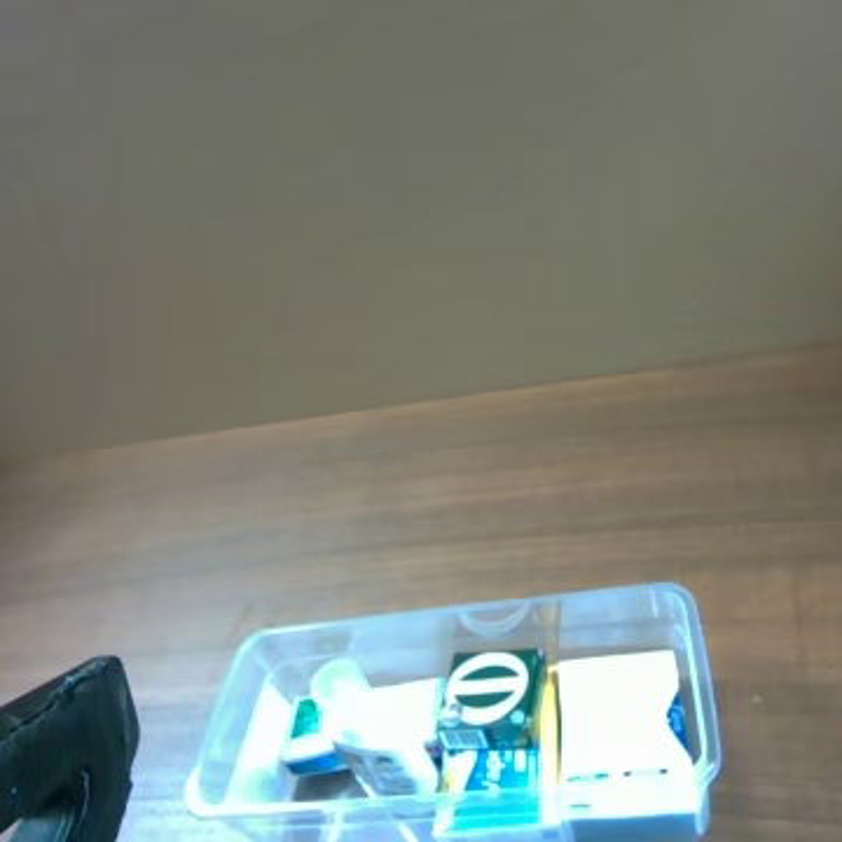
Operator: How much should the hand move in the plane normal to the approach direction to point right at the green Zam-Buk box at (489, 700)?
Robot: Left: 0.8 in; down: 11.7 in.
Operator: How far away from the viewer does the container at (642, 618) sit?
Robot: 19.8 in.
Operator: I need to center on the container at (642, 618). Shift left or right?
Robot: Right.
Operator: How far does the TCP still need to travel forward to reach the level of the green Zam-Buk box at (489, 700)?
Robot: 11.7 in.
